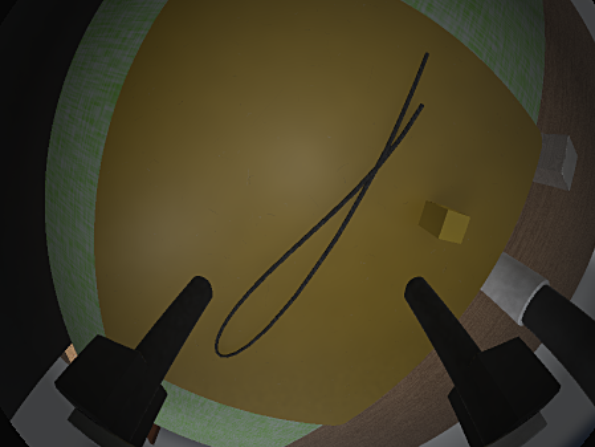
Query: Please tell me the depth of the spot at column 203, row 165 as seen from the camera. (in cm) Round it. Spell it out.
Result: sixteen centimetres
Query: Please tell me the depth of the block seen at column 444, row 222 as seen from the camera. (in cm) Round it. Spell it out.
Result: fourteen centimetres
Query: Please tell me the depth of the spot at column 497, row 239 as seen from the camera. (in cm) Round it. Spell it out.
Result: eighteen centimetres
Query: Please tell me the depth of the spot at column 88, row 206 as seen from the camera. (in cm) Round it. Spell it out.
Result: seventeen centimetres
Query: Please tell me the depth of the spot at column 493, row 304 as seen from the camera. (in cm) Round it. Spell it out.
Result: one hundred twenty-two centimetres
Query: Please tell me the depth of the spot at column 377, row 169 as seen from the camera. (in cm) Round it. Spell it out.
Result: sixteen centimetres
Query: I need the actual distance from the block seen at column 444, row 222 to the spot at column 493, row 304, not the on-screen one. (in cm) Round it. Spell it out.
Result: one hundred ninety-four centimetres
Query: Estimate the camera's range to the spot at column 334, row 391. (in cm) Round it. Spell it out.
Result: twenty-five centimetres
